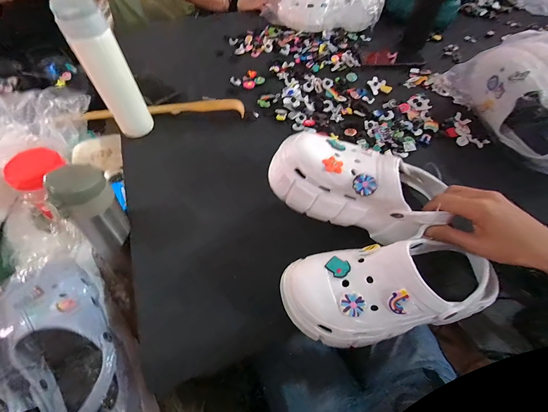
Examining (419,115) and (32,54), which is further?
(32,54)

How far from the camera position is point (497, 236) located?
0.947 feet

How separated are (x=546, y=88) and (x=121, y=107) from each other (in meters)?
0.74

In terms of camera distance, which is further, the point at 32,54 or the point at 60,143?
the point at 32,54

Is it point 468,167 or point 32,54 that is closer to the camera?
point 468,167

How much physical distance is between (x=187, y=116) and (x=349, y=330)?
51.9cm

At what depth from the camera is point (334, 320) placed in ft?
0.95

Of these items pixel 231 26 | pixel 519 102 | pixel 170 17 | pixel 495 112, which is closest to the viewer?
pixel 519 102

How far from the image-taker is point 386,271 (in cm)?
28.3

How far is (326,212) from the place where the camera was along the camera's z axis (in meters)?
0.36

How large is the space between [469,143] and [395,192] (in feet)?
1.20

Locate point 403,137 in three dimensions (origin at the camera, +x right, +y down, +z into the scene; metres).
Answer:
(0.259, -0.138, 0.543)

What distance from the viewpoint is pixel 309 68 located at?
2.285ft

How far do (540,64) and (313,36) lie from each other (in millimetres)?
497

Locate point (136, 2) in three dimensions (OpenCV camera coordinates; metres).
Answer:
(-0.554, -0.821, 1.095)

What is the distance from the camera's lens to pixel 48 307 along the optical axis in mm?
353

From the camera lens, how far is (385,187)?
30.7 centimetres

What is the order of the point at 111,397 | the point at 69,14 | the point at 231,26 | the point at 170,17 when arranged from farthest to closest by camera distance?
the point at 170,17 > the point at 231,26 > the point at 69,14 > the point at 111,397

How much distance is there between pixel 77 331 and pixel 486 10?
4.413 feet

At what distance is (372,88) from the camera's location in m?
0.65

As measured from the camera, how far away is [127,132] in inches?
21.45

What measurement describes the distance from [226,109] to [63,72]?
0.48 meters

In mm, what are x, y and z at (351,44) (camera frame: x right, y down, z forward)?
(216, -452, 762)
